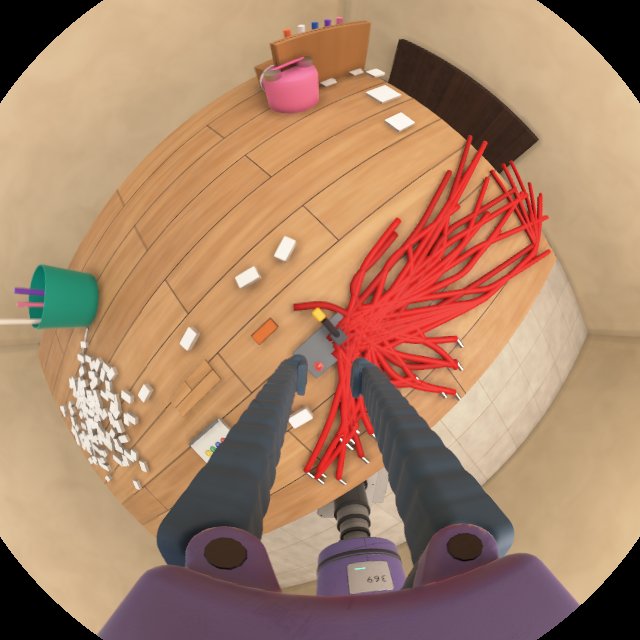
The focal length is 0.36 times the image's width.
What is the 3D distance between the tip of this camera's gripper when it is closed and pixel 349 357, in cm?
18.3

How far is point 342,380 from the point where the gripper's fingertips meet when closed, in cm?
18.8

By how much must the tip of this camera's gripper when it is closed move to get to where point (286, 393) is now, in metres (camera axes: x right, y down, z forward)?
(-0.037, -0.016, -0.125)

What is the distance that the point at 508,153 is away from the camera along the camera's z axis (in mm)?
950

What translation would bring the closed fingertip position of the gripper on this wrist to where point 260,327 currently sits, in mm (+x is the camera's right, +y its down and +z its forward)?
(-138, -55, 192)

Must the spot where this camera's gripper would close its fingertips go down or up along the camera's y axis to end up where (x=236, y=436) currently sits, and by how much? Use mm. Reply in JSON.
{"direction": "up", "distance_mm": 19}

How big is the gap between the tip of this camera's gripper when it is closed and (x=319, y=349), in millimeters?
181

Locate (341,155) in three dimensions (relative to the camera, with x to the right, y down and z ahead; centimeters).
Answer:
(5.4, -41.6, 48.6)

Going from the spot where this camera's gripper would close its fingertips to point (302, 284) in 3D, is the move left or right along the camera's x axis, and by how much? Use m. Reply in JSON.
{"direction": "left", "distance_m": 0.049}

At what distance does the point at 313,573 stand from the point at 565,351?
3002 millimetres

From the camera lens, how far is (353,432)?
470mm

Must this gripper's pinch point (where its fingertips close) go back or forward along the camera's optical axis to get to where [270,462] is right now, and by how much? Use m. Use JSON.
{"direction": "back", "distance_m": 0.204}

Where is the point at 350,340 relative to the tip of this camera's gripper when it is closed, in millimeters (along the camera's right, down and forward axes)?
(51, -30, 177)

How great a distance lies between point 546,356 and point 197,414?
86.05 inches

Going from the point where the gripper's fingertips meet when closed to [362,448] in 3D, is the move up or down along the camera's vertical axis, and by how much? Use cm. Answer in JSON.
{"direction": "down", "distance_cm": 22.6}

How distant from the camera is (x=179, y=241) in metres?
0.496

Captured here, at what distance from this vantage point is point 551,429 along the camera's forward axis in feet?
3.332

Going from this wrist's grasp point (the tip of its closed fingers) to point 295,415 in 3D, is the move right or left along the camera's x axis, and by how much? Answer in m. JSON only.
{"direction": "left", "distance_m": 0.064}

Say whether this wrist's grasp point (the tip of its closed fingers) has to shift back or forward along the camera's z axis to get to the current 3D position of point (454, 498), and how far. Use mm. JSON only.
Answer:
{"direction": "back", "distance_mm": 245}

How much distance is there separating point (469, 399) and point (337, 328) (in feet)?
4.201
